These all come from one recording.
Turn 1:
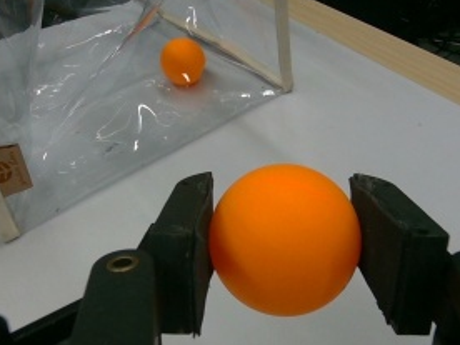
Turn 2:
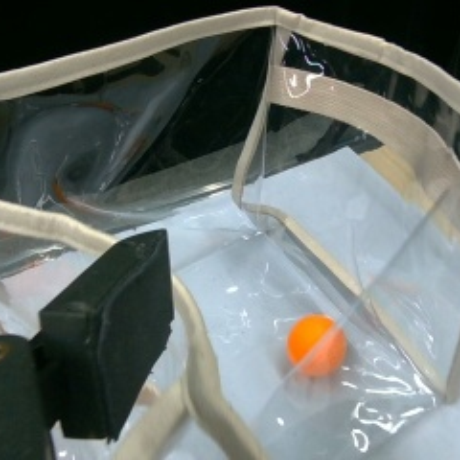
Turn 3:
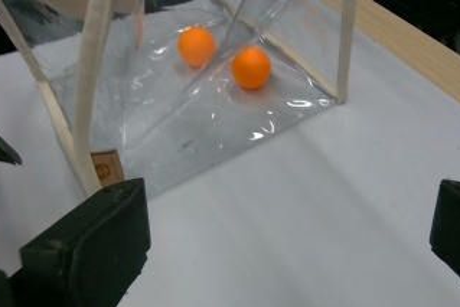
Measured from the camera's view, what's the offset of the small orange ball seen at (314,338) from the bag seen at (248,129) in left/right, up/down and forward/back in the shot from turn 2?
Right: 4.8 cm, down: 14.8 cm, back: 3.4 cm
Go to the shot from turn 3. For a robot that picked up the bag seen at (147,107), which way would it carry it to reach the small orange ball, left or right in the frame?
Right
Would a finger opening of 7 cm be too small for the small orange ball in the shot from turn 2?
No
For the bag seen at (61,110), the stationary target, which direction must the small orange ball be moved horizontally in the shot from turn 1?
Left
